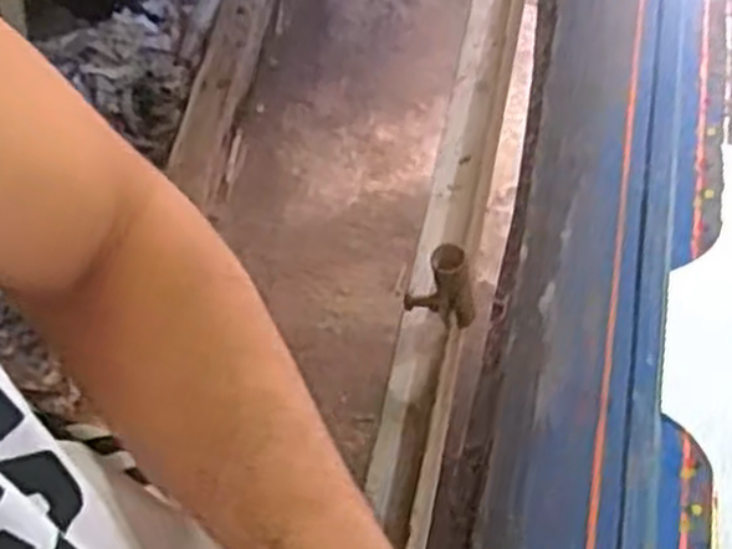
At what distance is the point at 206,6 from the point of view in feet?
6.580

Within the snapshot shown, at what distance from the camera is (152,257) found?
0.400 m

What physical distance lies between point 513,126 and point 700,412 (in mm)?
1306

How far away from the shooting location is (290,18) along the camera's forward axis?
80.33 inches

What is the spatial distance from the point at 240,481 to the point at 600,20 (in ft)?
1.466

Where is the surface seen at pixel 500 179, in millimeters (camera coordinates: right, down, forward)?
(245, -173, 1734)

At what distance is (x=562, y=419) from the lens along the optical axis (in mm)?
510

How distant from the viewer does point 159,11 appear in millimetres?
2021

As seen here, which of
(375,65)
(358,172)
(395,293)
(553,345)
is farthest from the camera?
(375,65)

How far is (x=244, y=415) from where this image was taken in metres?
0.394

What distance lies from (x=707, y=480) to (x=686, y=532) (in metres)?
0.030

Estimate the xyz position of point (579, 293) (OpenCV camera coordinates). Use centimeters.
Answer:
(12.1, 1.1, 53.4)

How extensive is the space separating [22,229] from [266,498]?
136 mm

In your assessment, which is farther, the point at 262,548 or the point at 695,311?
the point at 695,311

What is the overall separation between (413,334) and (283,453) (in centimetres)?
18.7

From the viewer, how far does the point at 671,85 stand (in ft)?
2.055

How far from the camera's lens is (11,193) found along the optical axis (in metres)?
0.326

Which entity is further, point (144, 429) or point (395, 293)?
point (395, 293)

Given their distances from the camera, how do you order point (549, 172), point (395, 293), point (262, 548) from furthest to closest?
point (395, 293) → point (549, 172) → point (262, 548)

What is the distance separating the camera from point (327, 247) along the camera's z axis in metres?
1.706

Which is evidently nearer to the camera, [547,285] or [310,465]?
[310,465]

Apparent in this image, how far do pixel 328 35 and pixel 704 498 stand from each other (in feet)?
5.553

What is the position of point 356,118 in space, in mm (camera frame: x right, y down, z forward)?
(-16, -299, 1868)
